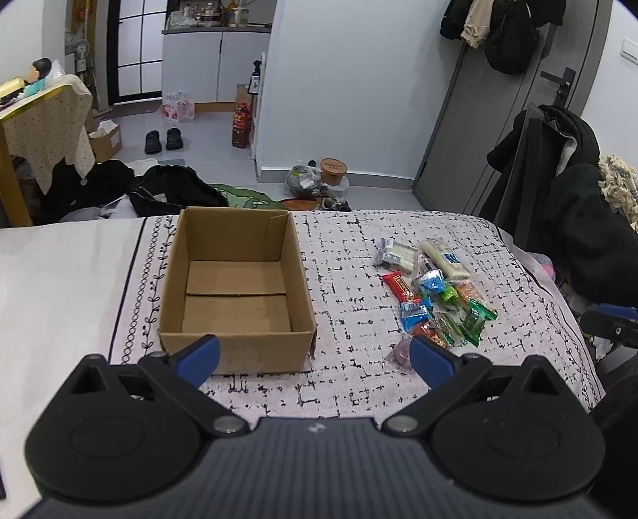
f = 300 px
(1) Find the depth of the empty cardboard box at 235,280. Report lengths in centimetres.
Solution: 43.0 cm
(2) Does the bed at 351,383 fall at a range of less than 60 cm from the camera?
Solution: yes
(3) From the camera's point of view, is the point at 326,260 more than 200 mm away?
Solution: yes
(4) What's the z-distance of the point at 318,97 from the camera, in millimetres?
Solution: 1277 mm
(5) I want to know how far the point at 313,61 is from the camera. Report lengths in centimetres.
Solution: 113.4 cm
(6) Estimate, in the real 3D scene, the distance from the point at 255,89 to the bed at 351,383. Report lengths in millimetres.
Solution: 1585 mm
